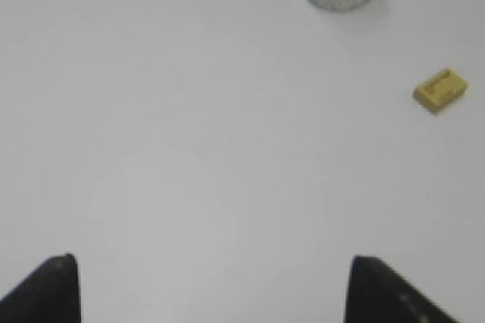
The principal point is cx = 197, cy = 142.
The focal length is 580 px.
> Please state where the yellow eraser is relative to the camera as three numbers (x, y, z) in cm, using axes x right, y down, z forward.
(17.4, -3.8, 41.6)
